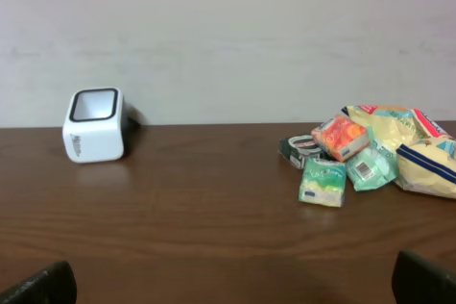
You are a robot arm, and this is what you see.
Tell me which way, left or right, the TCP should go for the teal packet at (323, 182).
Answer:
right
If the end effector travels 40 centimeters straight along where it's pointed, does it stop short of the teal packet at (323, 182)? Reply YES or NO.
Answer:
NO
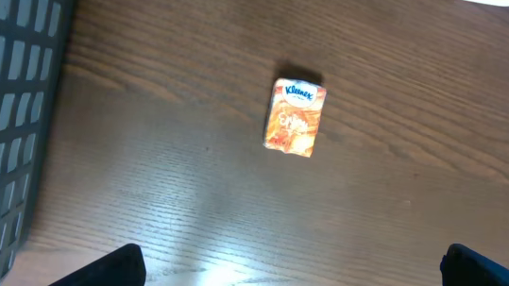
If the end effector travels 49 centimeters straight along where it's pointed, does it stop short of the orange packet at (299, 96)? Reply YES or NO.
Answer:
NO
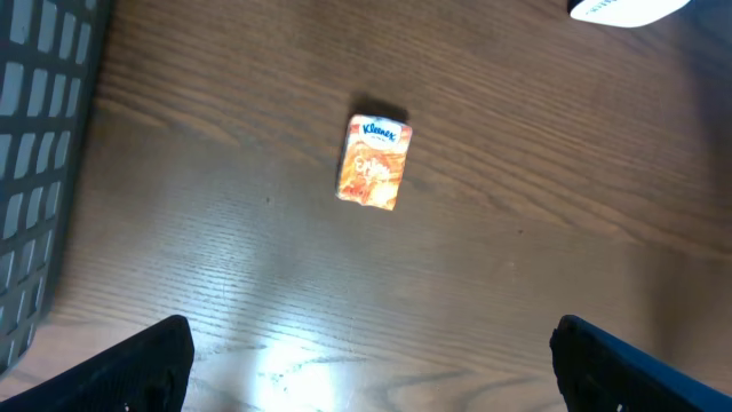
If the end effector travels 49 centimeters straight along where it's pointed, does it stop short of the orange packet at (380, 136)? Reply YES or NO.
Answer:
NO
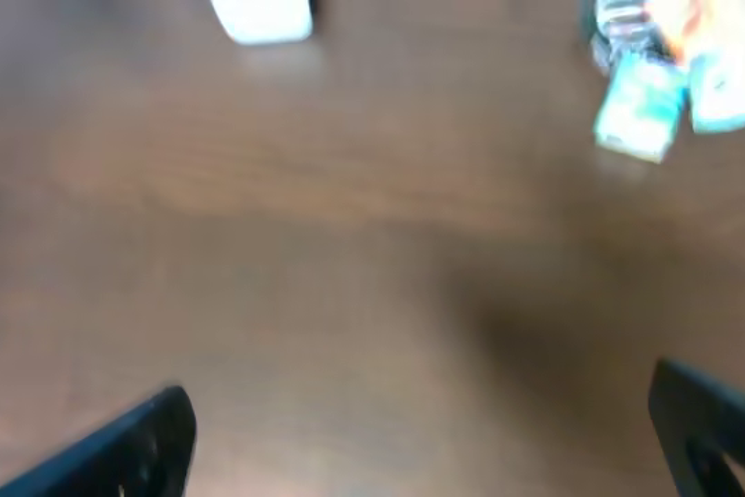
If the end effector travels 54 centimeters straight along where it's pointed, does it stop short of the teal packet at (639, 116)? Reply YES or NO.
Answer:
NO
